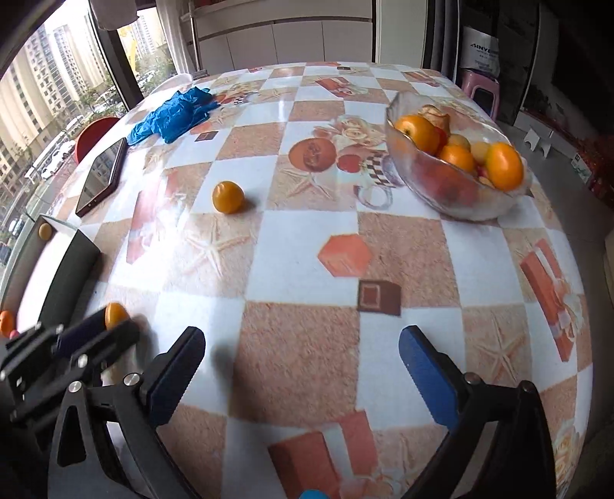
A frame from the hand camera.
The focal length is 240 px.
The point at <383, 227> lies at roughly 14.6 centimeters from the camera.
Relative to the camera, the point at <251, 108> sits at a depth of 25.5 centimeters.
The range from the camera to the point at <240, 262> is 14.3 centimeters.
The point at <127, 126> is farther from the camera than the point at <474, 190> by 21.4 centimeters.
